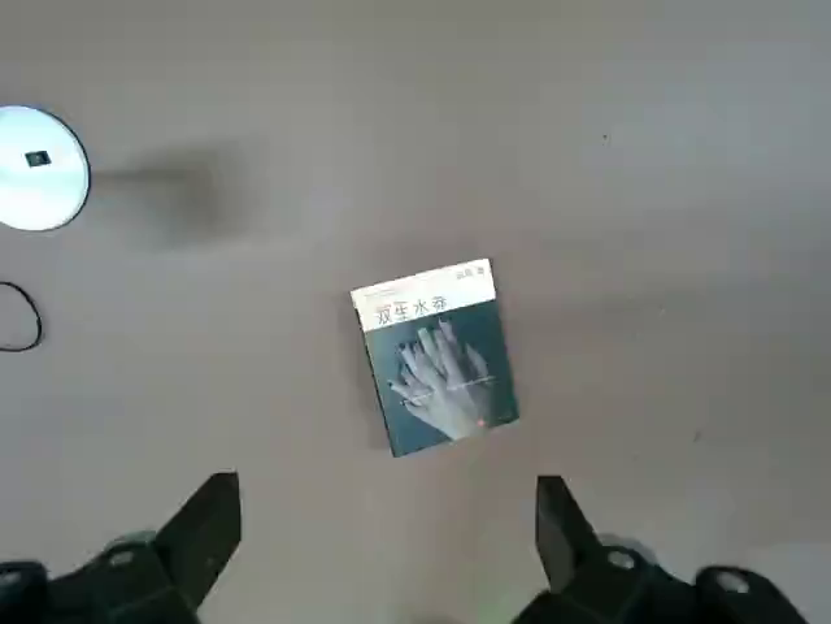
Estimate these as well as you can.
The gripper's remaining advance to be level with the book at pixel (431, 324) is 17.5 in.
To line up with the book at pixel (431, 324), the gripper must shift right.
